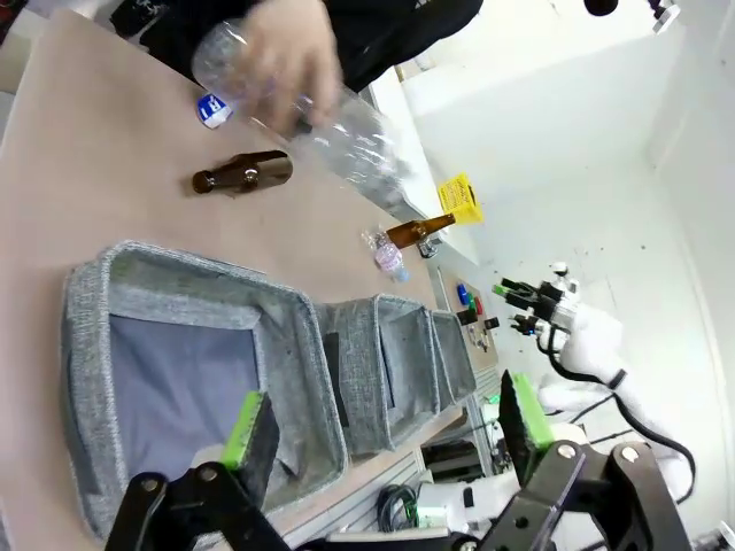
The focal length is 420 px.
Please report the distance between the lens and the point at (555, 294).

3.1 ft

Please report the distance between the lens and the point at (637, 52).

6.2 ft

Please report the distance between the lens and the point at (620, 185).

10.6 ft

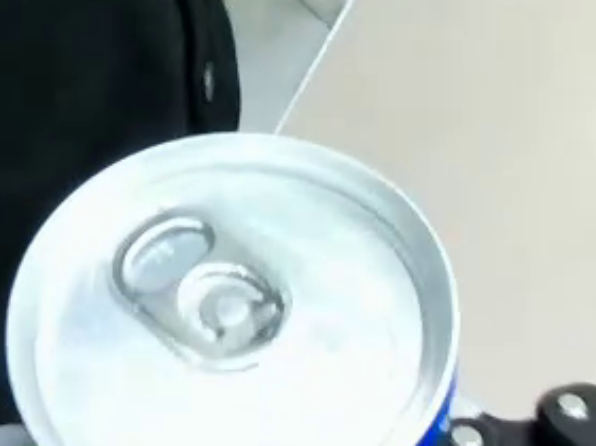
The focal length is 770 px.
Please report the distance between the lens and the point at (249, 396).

0.3 ft

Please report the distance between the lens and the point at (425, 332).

0.4 ft

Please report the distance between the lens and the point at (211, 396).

0.3 ft

